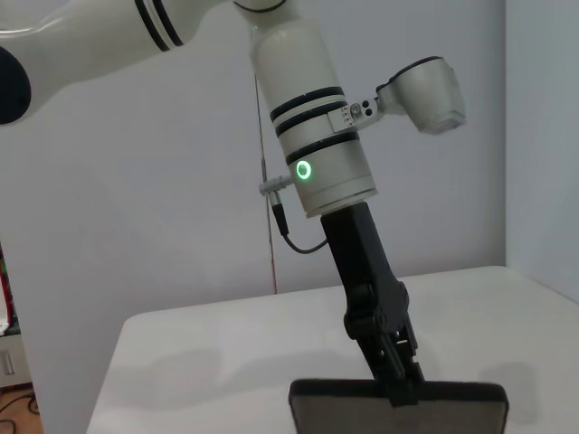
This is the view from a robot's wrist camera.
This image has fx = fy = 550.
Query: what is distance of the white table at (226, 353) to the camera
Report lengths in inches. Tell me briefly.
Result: Roughly 24.7 in.
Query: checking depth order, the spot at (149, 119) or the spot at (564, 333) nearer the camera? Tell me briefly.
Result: That's the spot at (564, 333).
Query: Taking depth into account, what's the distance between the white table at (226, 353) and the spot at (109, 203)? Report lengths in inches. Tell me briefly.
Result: Somewhere around 11.0 in.
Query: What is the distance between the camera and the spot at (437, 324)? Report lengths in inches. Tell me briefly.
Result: It's 26.3 in away.
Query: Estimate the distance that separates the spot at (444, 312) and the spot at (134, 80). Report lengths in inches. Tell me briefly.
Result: approx 19.5 in
